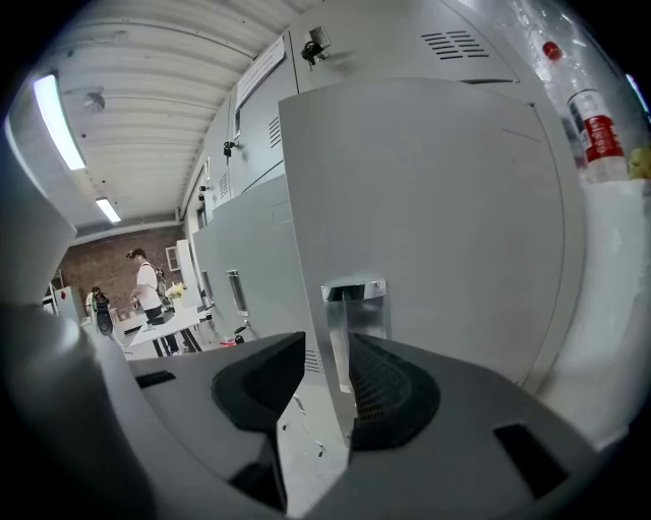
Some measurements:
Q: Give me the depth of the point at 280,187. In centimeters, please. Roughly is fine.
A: 23
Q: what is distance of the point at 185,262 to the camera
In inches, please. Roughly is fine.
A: 116
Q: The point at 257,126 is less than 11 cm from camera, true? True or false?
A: False
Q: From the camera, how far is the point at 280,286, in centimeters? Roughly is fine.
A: 26
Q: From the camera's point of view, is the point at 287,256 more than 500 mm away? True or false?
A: False
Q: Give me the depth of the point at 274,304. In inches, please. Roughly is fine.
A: 11
